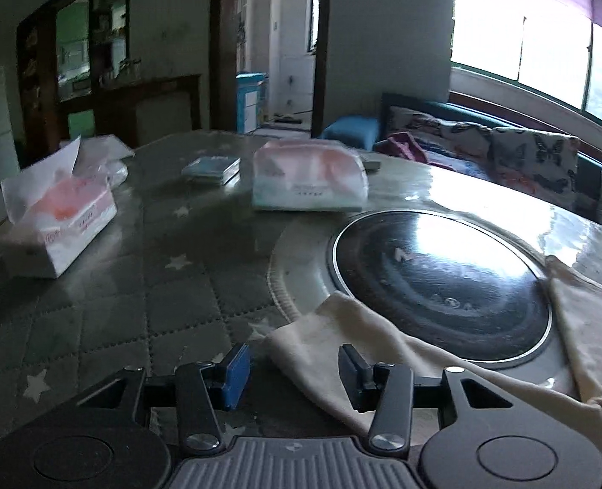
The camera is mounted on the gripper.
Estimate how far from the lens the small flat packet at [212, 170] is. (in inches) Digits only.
16.9
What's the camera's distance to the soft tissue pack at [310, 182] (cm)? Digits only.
33.8
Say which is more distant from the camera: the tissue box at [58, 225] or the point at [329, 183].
point at [329, 183]
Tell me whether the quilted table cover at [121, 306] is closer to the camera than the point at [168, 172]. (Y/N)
Y.
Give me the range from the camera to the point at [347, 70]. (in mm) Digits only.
1797
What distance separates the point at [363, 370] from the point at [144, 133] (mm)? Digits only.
2838
